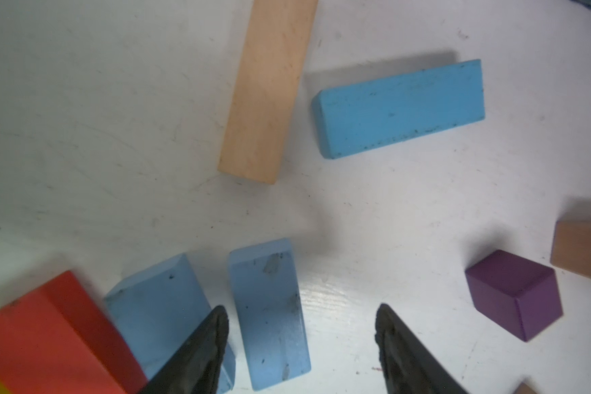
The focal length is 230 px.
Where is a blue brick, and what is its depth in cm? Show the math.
Position in the image: (268, 315)
Opposite edges: (238, 320), (301, 308)
Size in pixels = √((301 − 238)² + (320 − 308)²) = 64 px
Actual size ≈ 2.9 cm
Depth = focal length × actual size / size in pixels = 230 × 2.9 / 64 = 10.4 cm
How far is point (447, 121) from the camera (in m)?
0.111
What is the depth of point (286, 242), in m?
0.111
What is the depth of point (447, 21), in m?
0.120
